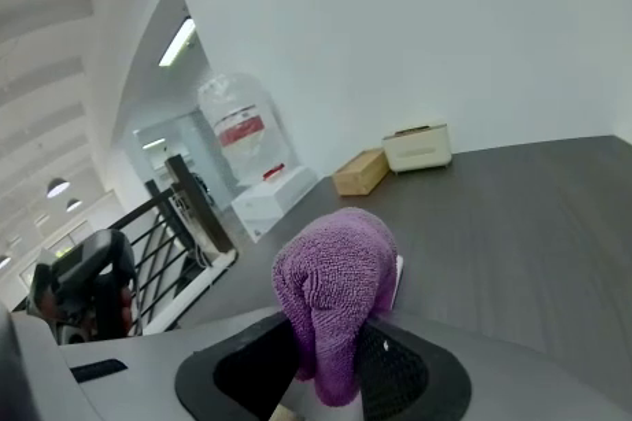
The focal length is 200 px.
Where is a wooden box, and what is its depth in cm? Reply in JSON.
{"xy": [365, 170], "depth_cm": 62.0}
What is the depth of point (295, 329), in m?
0.088
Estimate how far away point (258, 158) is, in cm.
78.6
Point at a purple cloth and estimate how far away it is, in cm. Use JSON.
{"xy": [335, 274], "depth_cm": 8.0}
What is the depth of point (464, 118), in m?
0.584
